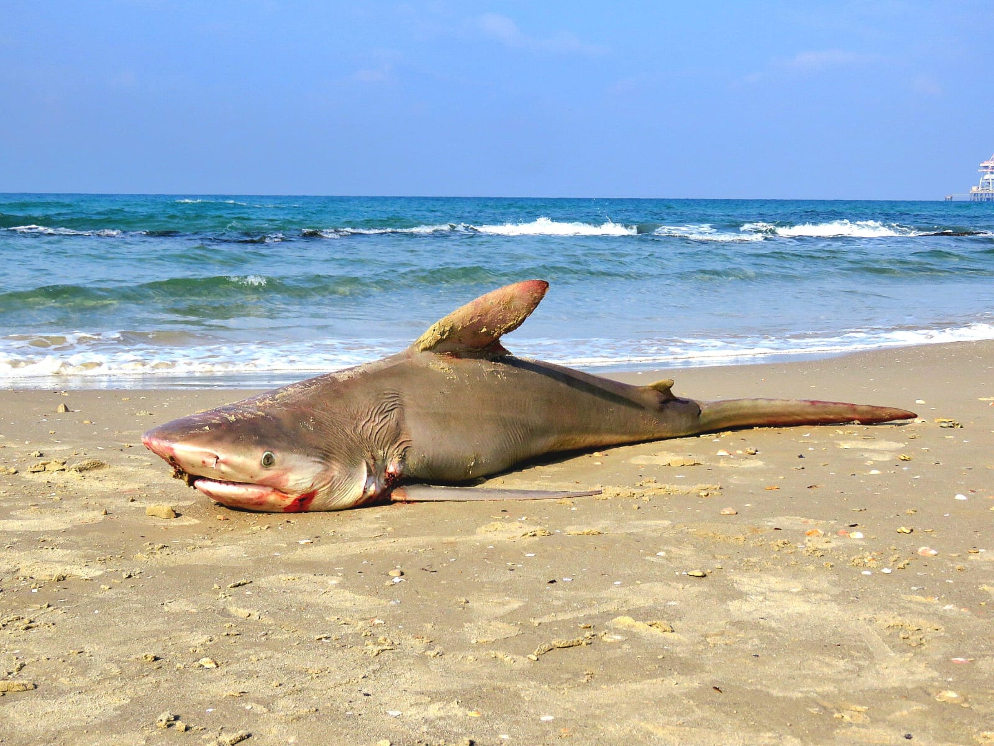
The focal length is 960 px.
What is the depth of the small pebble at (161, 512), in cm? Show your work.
Opposite edges: (145, 511), (176, 512)
Physical size: about 14.6 cm
Size in the image = sqrt((176 - 145)^2 + (512 - 511)^2) = 31 px
Depth = focal length * physical size / size in the image = 960 * 14.6 / 31 = 452.1 cm
